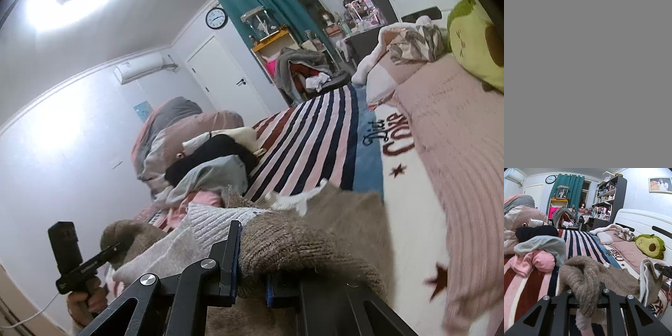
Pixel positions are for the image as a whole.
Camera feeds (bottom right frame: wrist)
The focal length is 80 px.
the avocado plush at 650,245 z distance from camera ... 600 millimeters
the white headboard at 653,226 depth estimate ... 689 millimeters
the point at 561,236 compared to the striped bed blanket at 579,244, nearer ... the striped bed blanket at 579,244
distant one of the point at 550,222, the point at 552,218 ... the point at 550,222
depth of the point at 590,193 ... 2417 millimeters
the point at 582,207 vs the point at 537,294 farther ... the point at 582,207
